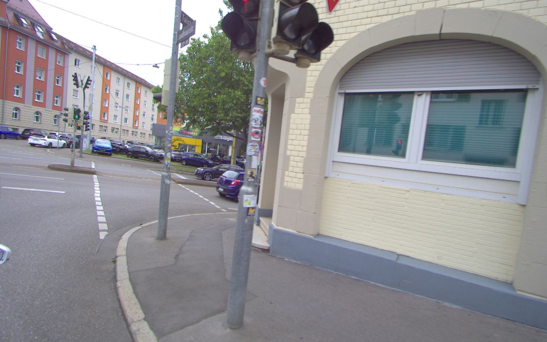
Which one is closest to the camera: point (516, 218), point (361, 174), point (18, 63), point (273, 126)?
point (516, 218)

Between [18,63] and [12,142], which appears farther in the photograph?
[18,63]

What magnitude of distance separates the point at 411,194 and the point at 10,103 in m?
55.6

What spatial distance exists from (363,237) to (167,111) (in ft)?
12.6

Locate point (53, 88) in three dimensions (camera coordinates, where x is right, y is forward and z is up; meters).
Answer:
(-37.06, 47.07, 14.57)

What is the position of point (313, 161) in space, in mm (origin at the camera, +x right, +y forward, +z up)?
(564, 4082, 244)

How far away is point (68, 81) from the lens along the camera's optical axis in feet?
164

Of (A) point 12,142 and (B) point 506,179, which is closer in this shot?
(B) point 506,179

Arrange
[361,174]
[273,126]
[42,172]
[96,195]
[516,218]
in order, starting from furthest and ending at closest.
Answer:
1. [42,172]
2. [96,195]
3. [273,126]
4. [361,174]
5. [516,218]

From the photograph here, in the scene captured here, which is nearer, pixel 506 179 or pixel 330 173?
pixel 506 179

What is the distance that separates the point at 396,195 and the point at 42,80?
5874 cm

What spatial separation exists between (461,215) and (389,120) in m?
1.42

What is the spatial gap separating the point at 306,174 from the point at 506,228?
7.93 ft

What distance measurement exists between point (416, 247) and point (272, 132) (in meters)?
3.27

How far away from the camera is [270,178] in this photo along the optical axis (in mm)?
5806

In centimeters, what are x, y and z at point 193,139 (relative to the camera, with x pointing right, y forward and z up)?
(-1249, 4329, 584)

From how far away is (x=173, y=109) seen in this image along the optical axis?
4.95 meters

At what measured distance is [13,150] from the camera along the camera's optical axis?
2202cm

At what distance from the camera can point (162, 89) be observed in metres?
5.06

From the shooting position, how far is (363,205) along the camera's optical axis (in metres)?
3.95

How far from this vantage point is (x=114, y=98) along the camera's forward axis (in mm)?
62523

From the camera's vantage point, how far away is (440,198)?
3.46 m

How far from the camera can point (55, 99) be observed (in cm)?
4771
